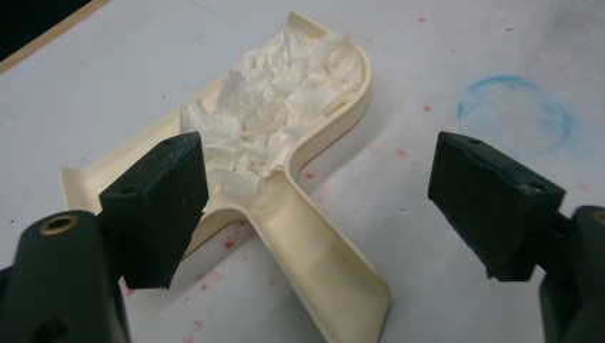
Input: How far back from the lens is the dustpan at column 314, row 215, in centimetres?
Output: 14.1 centimetres
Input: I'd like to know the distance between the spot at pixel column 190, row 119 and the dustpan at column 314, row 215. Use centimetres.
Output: 7.5 centimetres
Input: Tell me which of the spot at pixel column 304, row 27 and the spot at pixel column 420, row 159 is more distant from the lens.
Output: the spot at pixel column 304, row 27
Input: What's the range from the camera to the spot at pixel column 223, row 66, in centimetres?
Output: 22.1 centimetres
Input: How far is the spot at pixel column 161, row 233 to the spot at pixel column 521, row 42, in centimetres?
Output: 19.5 centimetres
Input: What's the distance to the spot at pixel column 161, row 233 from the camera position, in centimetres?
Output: 7.4 centimetres
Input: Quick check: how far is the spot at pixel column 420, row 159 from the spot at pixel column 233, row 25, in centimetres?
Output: 18.7 centimetres
